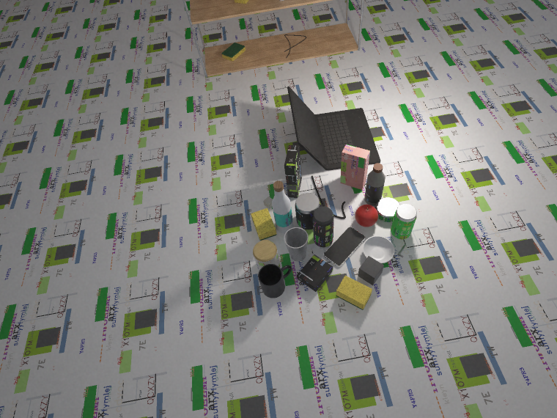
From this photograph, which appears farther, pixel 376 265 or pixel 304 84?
pixel 304 84

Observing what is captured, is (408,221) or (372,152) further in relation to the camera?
(372,152)

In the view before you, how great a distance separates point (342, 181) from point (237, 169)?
1.348 ft

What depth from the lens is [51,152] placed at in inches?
65.81

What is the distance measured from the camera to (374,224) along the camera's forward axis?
4.276 feet

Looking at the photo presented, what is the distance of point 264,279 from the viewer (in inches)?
47.67

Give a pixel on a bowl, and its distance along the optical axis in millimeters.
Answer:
[379, 248], 1246 millimeters

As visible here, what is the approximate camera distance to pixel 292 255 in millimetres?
1220

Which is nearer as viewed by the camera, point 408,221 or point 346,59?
point 408,221

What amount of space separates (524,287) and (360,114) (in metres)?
0.873

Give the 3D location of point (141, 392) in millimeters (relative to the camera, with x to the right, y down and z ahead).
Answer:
(-377, 508, 1073)

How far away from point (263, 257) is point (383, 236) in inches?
16.38

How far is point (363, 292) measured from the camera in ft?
3.703

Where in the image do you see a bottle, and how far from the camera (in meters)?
[281,208], 1.203 meters

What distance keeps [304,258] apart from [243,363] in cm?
36.9

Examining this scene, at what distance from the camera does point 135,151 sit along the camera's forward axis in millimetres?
1622

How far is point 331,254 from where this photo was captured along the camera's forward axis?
1.246m

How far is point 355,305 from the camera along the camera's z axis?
1.146m

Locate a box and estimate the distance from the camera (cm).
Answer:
(314,273), 119.4 cm

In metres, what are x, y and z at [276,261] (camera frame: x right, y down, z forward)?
(-0.005, 0.161, 1.187)
